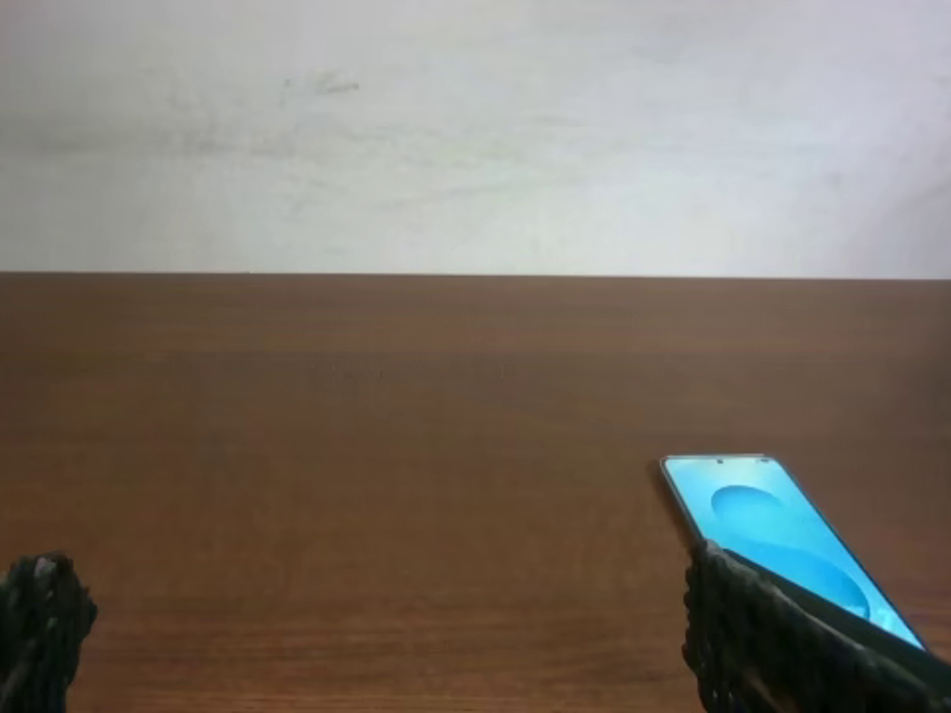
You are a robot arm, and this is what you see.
Prompt: left or right for the phone
(A) left
(B) right
Response: B

Prompt: In the approach direction, what's the distance between the fingertips and the phone?
(A) 0.092 metres
(B) 0.423 metres
(C) 0.197 metres
Response: C

